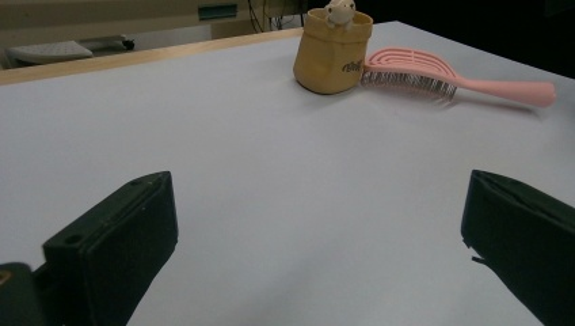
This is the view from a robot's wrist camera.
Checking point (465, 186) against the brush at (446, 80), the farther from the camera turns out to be the brush at (446, 80).
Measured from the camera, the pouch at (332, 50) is 12 inches away.
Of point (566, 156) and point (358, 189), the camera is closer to point (358, 189).
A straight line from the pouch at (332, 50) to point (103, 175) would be 10 inches long.
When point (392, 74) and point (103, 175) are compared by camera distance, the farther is point (392, 74).
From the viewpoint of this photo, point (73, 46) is 60 inches away.
